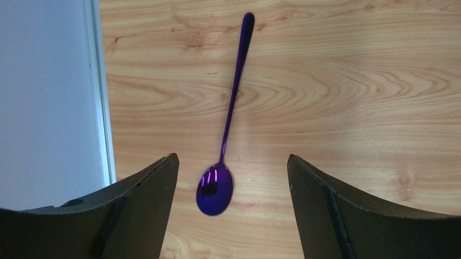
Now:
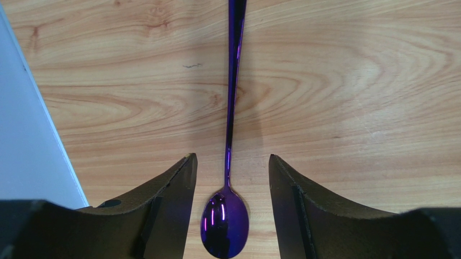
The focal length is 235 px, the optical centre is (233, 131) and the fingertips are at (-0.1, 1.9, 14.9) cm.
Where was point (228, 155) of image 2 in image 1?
[225, 138]
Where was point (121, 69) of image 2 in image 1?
[165, 70]
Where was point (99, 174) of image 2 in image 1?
[129, 142]
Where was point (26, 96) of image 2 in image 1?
[88, 82]
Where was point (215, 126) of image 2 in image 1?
[220, 115]
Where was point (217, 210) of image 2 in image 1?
[211, 179]
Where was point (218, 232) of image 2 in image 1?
[207, 198]
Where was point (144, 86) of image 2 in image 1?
[178, 82]
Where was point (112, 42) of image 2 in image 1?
[163, 52]
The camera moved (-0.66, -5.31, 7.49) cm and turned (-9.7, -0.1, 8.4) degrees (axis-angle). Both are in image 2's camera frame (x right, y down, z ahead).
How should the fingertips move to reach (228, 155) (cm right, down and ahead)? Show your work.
Same point in image 1: (225, 138)
Lens distortion: small
Without the rotation = (225, 138) rotated by (9.7, 0.1, -8.4) degrees = (224, 99)
Disparity in y = 99 - 155 = -56 px
Pixels from centre = 99 - 131 = -32 px
Depth = (focal length · move down - pixels from centre · move ahead) / disparity = (235 · (-5.31) - (-32) · 7.49) / (-56) = (-1247.85 - (-239.68)) / (-56) = -1008.17 / (-56) = 18.0 cm
Right of the camera = (x - centre x) · depth / focal length = (228 - 233) · 18.0 / 235 = -0.4 cm
Down from the camera = (y - centre y) · depth / focal length = (155 - 131) · 18.0 / 235 = 1.8 cm
Offset = (right, down, depth) - fingertips = (-0.4, 1.8, 18.0) - (-0.1, 1.9, 14.9) = (-0.3, -0.1, 3.1) cm
Is that point where the fingertips would close? no
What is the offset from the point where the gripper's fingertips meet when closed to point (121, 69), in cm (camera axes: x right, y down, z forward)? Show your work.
Same point in image 1: (165, 70)
Lens distortion: small
Without the rotation = (165, 70) rotated by (9.7, 0.1, -8.4) degrees = (150, 37)
Disparity in y = 37 - 69 = -32 px
Pixels from centre = 37 - 131 = -94 px
Depth = (focal length · move down - pixels from centre · move ahead) / disparity = (235 · (-5.31) - (-94) · 7.49) / (-32) = (-1247.85 - (-704.06)) / (-32) = -543.79 / (-32) = 17.0 cm
Right of the camera = (x - centre x) · depth / focal length = (121 - 233) · 17.0 / 235 = -8.1 cm
Down from the camera = (y - centre y) · depth / focal length = (69 - 131) · 17.0 / 235 = -4.5 cm
Offset = (right, down, depth) - fingertips = (-8.1, -4.5, 17.0) - (-0.1, 1.9, 14.9) = (-8.0, -6.4, 2.1) cm
Is that point where the fingertips would close? no
